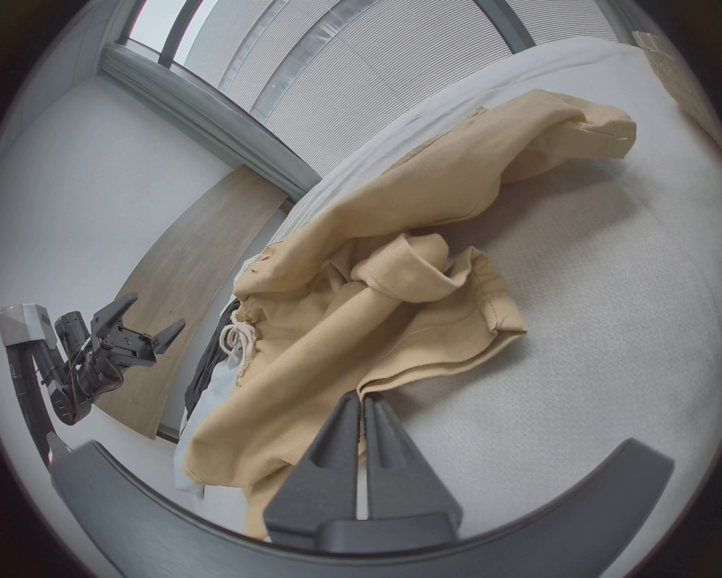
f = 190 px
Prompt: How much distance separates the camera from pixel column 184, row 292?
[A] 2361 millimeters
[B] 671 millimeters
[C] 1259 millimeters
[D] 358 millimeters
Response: B

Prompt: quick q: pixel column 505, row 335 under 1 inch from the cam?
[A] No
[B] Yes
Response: A

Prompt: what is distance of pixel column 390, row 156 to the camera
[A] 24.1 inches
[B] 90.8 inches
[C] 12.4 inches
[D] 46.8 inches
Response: C

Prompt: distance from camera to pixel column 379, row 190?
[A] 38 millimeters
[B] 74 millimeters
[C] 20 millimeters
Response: B

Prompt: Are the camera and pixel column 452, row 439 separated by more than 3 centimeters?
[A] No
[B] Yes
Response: B

